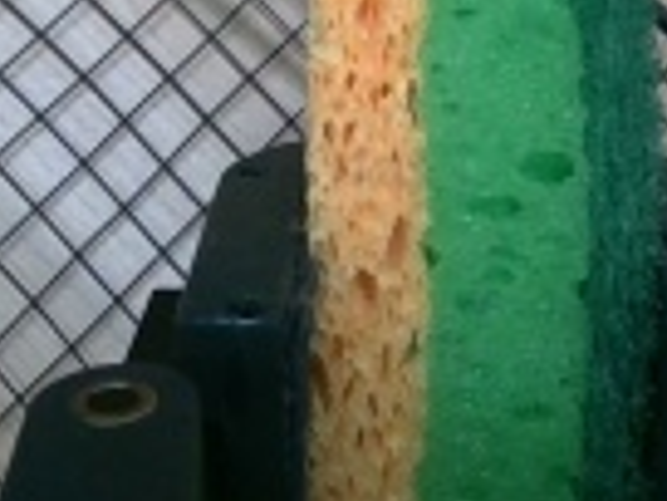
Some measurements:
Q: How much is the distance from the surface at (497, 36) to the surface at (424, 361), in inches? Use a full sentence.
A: The surface at (497, 36) and the surface at (424, 361) sit about 1 in from each other.
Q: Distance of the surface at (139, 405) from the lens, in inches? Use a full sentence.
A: The distance from the camera to the surface at (139, 405) is 3 in.
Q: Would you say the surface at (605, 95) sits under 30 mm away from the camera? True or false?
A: False
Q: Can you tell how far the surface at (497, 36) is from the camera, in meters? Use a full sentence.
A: Looking through the camera, the surface at (497, 36) is about 0.08 m away.
